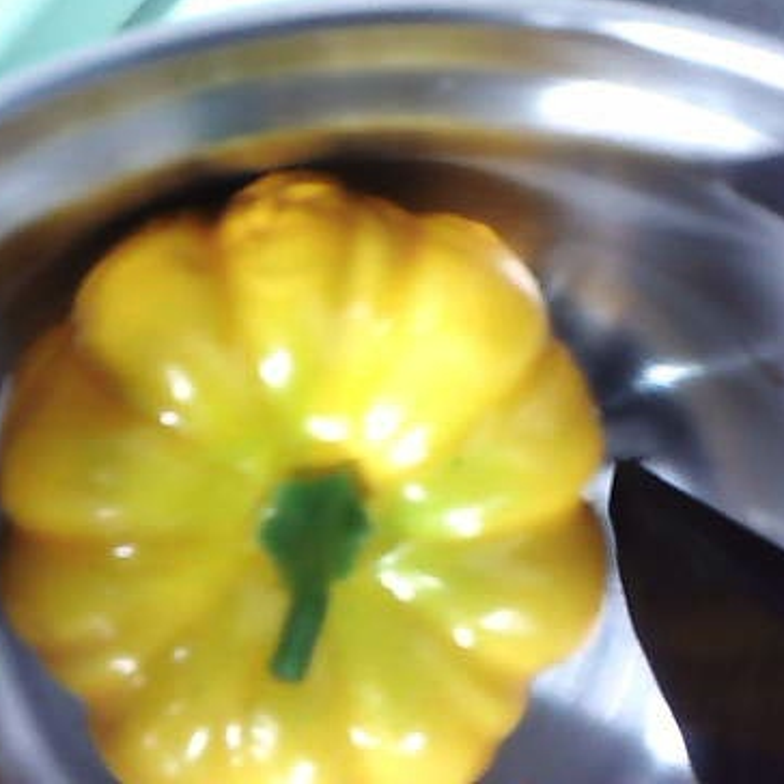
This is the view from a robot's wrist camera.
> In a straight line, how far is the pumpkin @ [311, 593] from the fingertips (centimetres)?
2.2 centimeters
